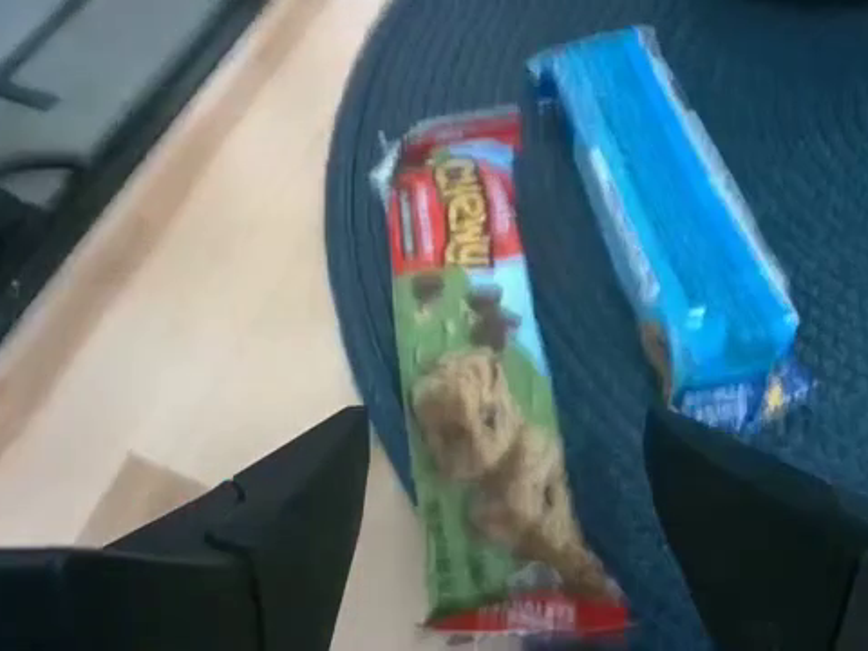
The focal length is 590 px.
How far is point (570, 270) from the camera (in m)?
0.15
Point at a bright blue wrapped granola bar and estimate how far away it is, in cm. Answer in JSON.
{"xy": [666, 214], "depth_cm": 14.0}
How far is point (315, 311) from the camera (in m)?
0.16
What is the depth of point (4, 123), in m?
0.20
